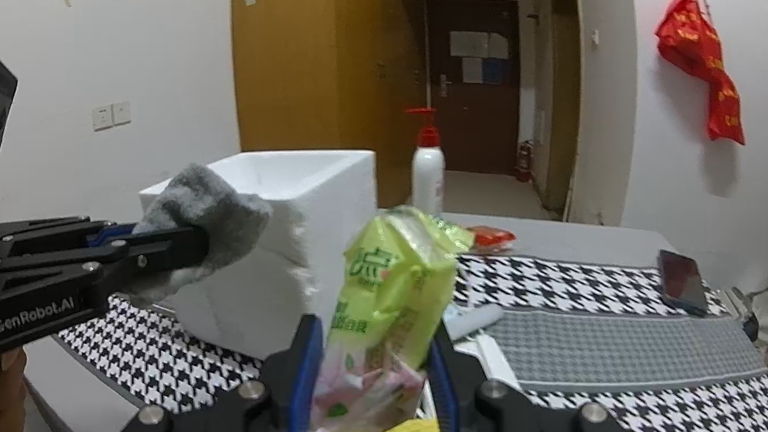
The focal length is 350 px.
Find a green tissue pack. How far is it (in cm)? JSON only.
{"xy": [399, 281], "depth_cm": 9.5}
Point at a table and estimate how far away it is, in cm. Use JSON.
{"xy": [624, 394], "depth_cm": 22.0}
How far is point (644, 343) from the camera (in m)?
0.268
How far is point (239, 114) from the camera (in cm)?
164.0
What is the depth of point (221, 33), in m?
1.386
